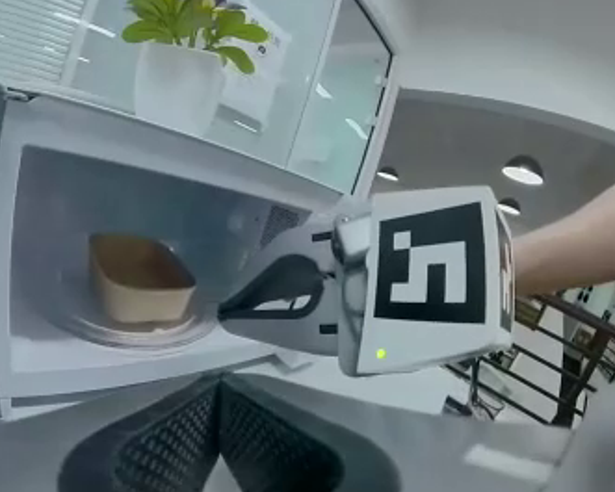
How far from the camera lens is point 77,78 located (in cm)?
54.9

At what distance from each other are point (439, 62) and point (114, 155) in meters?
2.791

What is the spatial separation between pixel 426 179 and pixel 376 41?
2188mm

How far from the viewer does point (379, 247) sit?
0.148 meters

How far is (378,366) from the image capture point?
0.130 meters

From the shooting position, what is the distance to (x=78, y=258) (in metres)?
0.317

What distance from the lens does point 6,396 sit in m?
0.119

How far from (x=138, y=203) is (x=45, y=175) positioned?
0.159m

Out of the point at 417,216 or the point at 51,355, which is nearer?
the point at 417,216

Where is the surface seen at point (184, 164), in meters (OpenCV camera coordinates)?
(-0.085, -0.059, 0.181)

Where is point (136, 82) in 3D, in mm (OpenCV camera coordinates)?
(-126, -131, 171)

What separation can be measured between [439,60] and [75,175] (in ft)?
9.081

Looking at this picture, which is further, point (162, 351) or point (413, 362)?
point (162, 351)

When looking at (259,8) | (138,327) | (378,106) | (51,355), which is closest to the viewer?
(51,355)

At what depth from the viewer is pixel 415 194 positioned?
0.143m

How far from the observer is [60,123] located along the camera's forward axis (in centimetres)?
10.9

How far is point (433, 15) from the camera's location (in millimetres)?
2140

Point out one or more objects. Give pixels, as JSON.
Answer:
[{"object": "food container", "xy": [143, 283]}]
